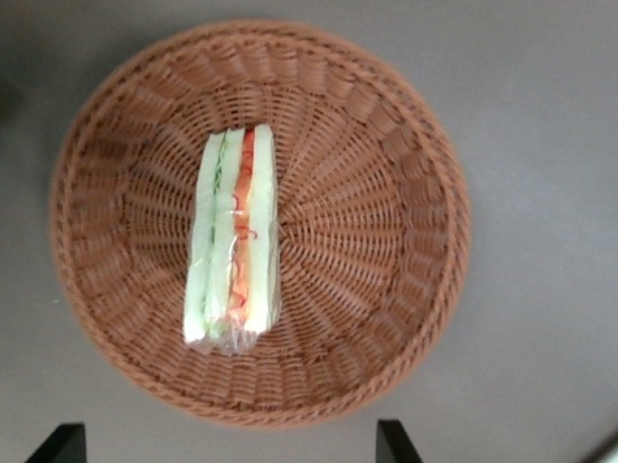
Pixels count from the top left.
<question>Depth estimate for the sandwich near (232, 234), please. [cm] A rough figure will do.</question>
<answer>31</answer>
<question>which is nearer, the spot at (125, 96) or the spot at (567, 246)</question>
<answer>spot at (125, 96)</answer>
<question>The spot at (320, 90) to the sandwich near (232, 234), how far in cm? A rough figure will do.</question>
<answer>13</answer>
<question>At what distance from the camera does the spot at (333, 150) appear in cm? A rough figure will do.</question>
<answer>37</answer>
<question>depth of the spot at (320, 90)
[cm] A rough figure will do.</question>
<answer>36</answer>
